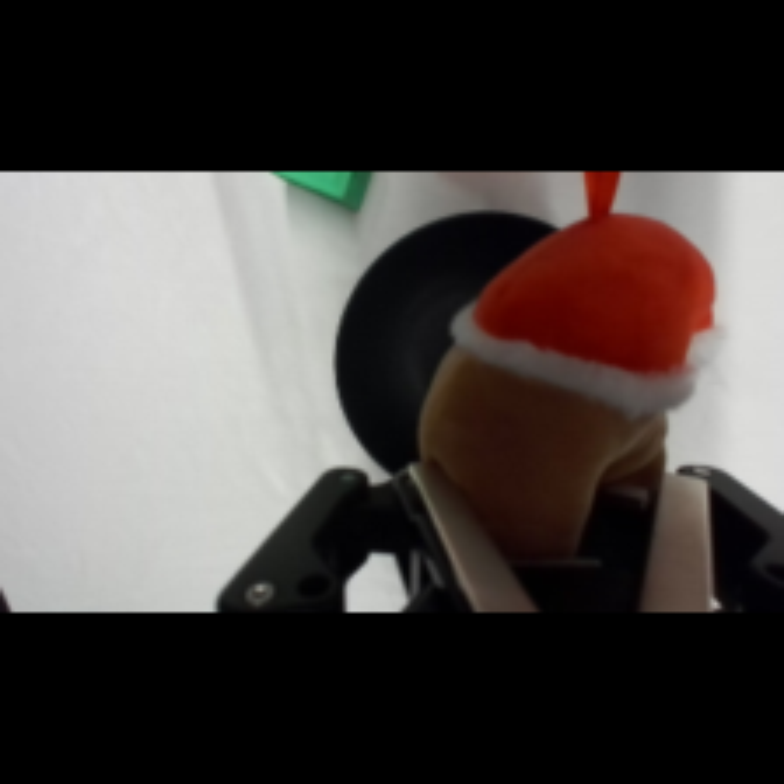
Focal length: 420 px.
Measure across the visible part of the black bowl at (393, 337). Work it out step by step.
Physical size ~ 14.7 cm
Opposite edges: (353, 429), (481, 215)
Size in pixels = sqrt((481 - 353)**2 + (429 - 215)**2) = 249 px
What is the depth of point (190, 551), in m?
0.38
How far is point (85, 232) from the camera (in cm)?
31.6
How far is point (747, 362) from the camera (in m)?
0.30
